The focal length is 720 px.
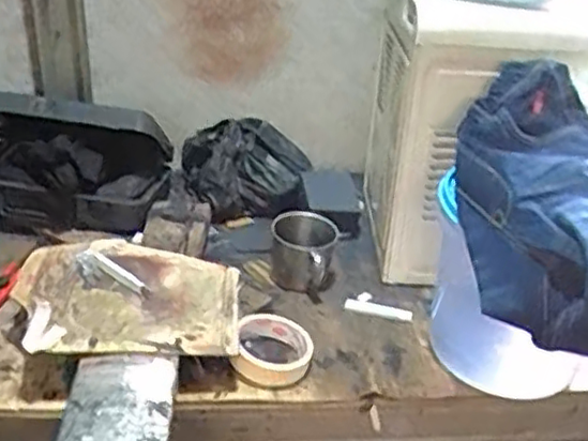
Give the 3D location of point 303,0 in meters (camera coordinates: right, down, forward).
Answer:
(0.016, -0.361, 1.182)

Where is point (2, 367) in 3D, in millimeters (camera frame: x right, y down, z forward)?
(-314, 159, 776)

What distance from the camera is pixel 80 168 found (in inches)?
37.86

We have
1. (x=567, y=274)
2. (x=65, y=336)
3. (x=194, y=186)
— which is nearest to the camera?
(x=567, y=274)

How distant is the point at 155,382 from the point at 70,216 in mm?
354

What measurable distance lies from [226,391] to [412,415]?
20.7 centimetres

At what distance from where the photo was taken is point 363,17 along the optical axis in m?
1.048

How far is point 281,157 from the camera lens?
1069mm

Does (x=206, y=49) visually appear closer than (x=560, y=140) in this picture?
No

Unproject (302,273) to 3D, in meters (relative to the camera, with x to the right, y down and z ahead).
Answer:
(0.011, 0.066, 0.897)

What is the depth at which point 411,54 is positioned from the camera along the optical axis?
0.820 m

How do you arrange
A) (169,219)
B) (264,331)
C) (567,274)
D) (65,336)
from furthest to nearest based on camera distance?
(169,219) → (264,331) → (65,336) → (567,274)

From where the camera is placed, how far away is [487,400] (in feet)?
2.632

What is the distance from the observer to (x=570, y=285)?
0.618m

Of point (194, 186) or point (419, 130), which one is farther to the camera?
point (194, 186)

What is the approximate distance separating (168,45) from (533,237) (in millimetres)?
720

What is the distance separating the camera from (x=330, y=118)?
118.2 centimetres

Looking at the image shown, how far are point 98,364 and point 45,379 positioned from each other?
0.100 m

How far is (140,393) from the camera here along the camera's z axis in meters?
0.679

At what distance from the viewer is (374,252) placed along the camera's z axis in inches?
37.79

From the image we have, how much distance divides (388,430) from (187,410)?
22.5 centimetres

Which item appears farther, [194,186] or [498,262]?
[194,186]

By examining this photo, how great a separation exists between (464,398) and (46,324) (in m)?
0.454
